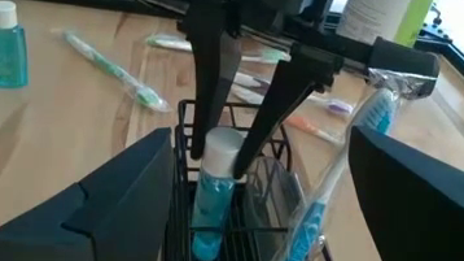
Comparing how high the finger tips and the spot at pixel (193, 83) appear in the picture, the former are lower.
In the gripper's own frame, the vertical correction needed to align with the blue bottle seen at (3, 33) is 2.1in down.
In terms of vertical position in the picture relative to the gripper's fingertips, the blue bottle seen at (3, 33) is further up.
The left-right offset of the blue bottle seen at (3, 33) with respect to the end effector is 9.1in left.
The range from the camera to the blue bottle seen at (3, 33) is 16.0in.
